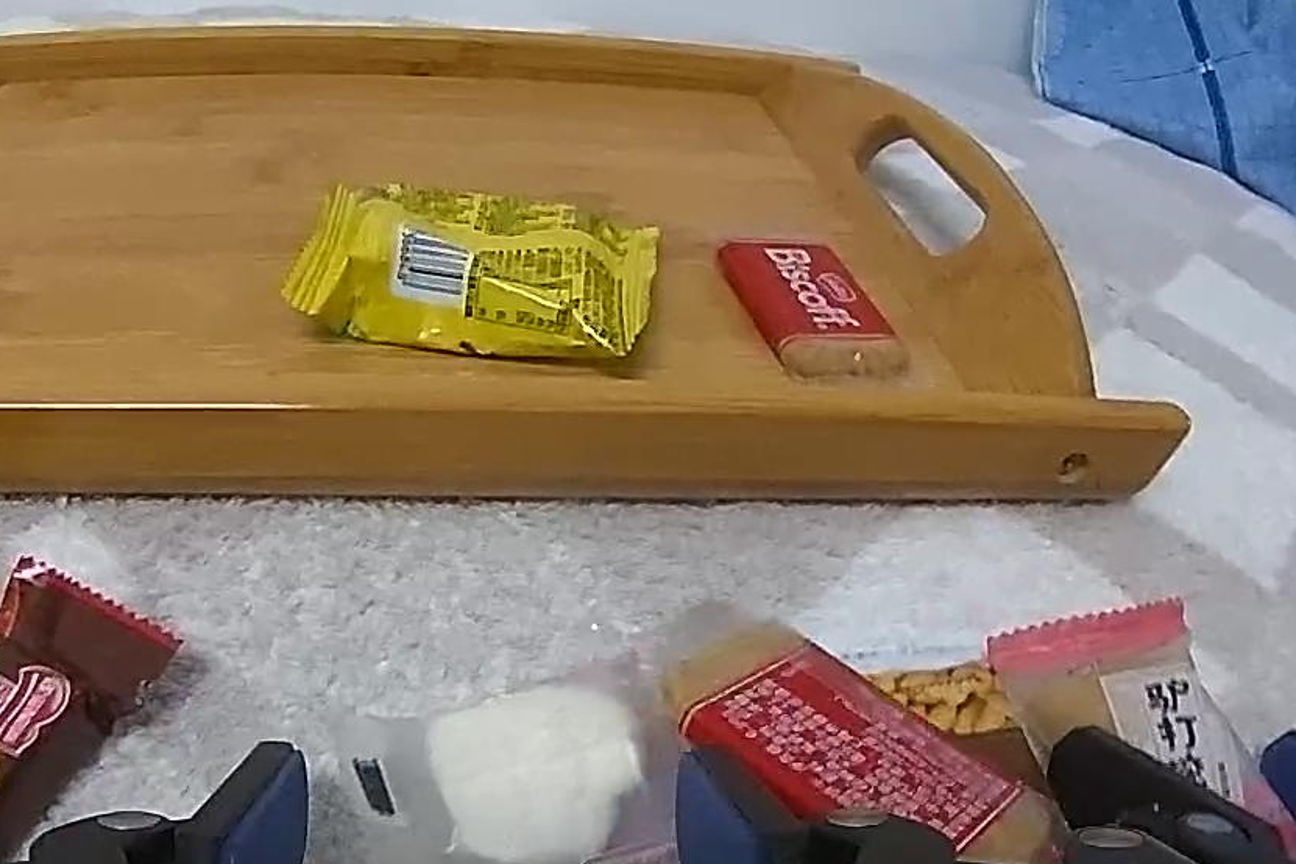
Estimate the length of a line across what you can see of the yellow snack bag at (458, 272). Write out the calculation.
Actual span ≈ 8.6 cm
Endpoints: (296, 257), (653, 292)
Apparent span = √((653 − 296)² + (292 − 257)²) = 359 px
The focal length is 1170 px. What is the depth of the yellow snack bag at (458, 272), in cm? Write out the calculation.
Distance from the camera = focal length × actual span / apparent span = 1170 × 8.6 / 359 = 28.0 cm
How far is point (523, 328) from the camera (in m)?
0.26
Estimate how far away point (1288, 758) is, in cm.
18.0
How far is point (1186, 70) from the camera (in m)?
0.57
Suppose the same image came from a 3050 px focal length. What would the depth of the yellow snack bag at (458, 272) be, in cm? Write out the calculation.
Distance from the camera = focal length × actual span / apparent span = 3050 × 8.6 / 359 = 73.1 cm
